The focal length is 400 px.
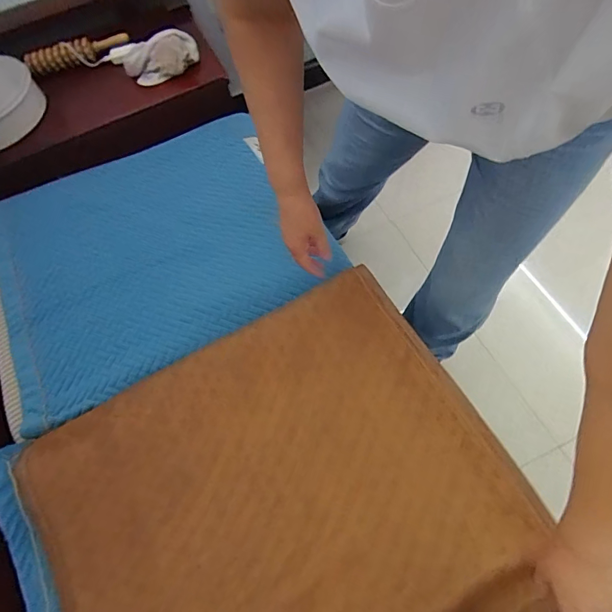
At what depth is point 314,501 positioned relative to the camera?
2.073ft

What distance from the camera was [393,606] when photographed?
55.4 cm

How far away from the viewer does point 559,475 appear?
3.192 ft

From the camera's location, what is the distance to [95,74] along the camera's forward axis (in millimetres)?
1141

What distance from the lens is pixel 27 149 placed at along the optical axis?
1.08 metres

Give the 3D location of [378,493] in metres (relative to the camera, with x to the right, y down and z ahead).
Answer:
(0.112, 0.291, 0.622)

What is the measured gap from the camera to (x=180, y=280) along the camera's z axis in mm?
897

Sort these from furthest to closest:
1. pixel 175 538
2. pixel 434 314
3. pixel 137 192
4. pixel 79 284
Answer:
1. pixel 137 192
2. pixel 79 284
3. pixel 434 314
4. pixel 175 538

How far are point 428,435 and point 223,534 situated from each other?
1.182 ft

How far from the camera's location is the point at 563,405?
105.1cm

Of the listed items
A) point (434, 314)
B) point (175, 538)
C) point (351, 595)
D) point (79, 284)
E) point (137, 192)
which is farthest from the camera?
point (137, 192)

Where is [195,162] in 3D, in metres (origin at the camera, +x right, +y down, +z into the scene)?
(-0.295, -0.383, 1.071)

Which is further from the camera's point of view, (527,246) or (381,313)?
(381,313)

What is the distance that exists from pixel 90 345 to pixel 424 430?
674 mm

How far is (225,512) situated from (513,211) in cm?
64.1

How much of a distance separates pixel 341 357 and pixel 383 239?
0.79 metres

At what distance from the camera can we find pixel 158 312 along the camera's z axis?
85.6cm

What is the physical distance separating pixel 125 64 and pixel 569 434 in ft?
4.91

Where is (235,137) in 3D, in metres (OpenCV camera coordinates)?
(-0.188, -0.448, 1.071)

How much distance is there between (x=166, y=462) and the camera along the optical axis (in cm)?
67.6

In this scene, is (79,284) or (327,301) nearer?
(327,301)

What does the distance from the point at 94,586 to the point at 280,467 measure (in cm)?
32.6

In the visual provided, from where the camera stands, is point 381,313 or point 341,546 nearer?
point 341,546
